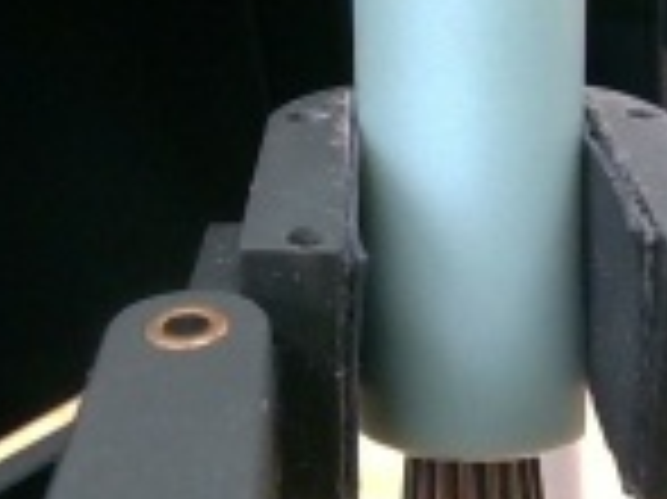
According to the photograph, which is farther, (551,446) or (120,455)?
(551,446)

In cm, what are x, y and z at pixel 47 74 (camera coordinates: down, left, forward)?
(-22.0, 35.5, 124.5)

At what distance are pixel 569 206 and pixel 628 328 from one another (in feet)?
0.054

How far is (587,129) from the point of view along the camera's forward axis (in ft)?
0.320

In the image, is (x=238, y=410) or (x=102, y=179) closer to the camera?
(x=238, y=410)

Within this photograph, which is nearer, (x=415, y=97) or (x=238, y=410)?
(x=238, y=410)

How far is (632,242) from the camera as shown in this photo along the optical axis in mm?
80

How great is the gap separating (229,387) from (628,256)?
3.5 centimetres

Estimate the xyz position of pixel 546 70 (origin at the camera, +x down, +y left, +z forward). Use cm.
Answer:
(-1.7, -2.0, 9.1)

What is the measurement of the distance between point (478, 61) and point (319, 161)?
1.7 centimetres

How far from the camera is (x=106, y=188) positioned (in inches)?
52.91

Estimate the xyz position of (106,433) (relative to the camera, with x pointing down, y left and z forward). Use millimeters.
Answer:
(11, 14, 64)

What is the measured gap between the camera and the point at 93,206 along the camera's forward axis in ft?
4.385

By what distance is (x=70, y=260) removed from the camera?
1.333 metres

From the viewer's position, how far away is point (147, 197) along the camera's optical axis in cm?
139.3

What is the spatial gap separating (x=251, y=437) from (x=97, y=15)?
127.9 centimetres

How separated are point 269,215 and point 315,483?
22 millimetres

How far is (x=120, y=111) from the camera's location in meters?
1.329

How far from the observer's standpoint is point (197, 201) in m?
1.451

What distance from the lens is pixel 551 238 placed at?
0.307 feet

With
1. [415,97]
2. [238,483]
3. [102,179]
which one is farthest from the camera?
[102,179]

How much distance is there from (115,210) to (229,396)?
133.0cm

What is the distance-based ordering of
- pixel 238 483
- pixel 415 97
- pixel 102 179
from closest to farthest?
pixel 238 483, pixel 415 97, pixel 102 179
